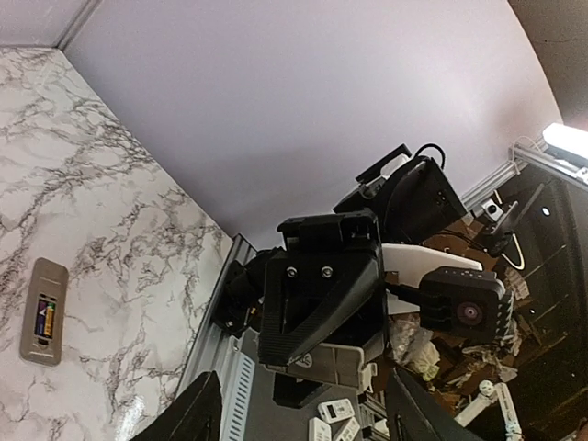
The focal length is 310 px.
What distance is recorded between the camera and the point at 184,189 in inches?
28.58

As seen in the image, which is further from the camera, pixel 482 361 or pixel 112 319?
pixel 482 361

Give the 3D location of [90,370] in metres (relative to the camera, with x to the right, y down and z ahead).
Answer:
(-0.245, 0.168, 0.280)

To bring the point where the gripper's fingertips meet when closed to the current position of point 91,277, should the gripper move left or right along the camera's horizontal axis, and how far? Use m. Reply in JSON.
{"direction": "left", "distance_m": 0.289}

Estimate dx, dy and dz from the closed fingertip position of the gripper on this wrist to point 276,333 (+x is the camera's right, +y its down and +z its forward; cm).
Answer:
(-1.2, -0.6, 3.9)

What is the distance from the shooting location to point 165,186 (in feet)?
2.117

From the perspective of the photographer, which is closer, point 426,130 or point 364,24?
point 364,24

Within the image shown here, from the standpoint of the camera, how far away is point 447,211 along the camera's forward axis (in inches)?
8.84

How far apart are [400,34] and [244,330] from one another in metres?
0.701

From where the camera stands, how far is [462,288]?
14.4 cm

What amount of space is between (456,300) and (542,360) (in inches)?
171.82

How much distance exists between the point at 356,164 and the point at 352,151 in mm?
33

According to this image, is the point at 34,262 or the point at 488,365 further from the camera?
the point at 488,365

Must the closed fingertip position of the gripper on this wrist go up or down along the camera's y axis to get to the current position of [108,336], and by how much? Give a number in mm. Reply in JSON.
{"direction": "down", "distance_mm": 88}

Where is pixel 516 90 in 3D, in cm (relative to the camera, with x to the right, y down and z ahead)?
(54.9, -34.6, 60.0)

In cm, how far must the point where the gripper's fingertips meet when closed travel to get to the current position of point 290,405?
5.1

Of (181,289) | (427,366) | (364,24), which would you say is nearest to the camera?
(181,289)

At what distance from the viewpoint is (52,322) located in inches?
10.15

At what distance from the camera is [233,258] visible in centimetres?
70.5

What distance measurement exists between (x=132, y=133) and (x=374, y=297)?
2.394ft

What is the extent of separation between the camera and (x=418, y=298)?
17.0 cm

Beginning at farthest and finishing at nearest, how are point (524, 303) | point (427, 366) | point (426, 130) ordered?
point (524, 303) → point (427, 366) → point (426, 130)

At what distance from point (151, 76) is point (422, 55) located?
2.069ft

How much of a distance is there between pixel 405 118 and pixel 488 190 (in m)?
0.293

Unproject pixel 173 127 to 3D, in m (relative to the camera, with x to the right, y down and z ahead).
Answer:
(-0.302, -0.238, 0.673)

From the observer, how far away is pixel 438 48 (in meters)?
0.579

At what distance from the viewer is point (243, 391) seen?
46.2 centimetres
